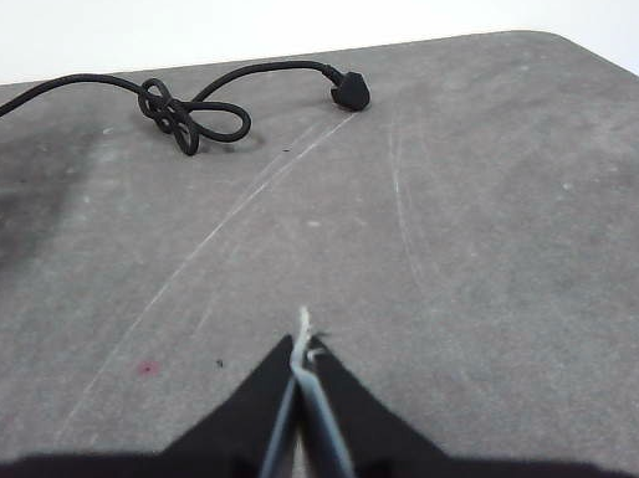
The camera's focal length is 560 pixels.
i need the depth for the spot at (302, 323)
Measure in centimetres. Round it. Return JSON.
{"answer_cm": 30}
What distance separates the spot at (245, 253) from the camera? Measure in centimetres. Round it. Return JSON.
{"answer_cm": 36}
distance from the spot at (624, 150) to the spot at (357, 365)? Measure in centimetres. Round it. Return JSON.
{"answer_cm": 30}
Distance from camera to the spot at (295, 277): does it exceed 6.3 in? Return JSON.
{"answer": true}
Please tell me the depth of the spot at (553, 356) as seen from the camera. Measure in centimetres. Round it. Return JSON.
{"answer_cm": 27}
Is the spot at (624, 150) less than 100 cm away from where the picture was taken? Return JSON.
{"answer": true}
